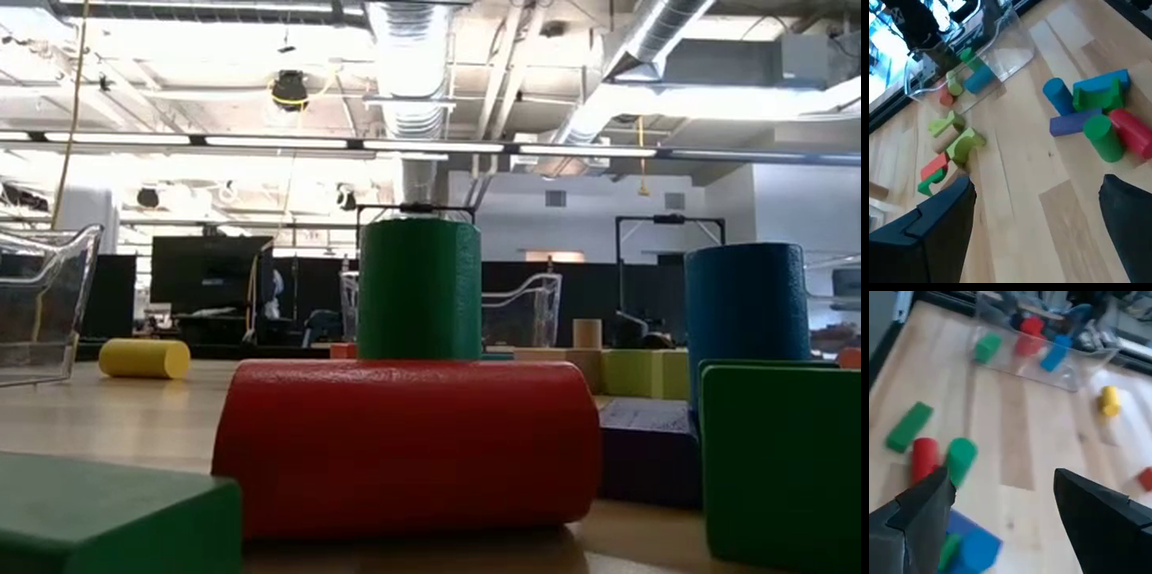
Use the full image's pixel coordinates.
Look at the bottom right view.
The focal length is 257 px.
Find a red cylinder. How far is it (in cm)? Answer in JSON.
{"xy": [924, 457], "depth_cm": 27.2}
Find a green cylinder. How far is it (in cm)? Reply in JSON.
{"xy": [960, 455], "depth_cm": 24.8}
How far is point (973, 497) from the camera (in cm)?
29.1
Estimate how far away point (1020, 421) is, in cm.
39.6
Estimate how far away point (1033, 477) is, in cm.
33.6
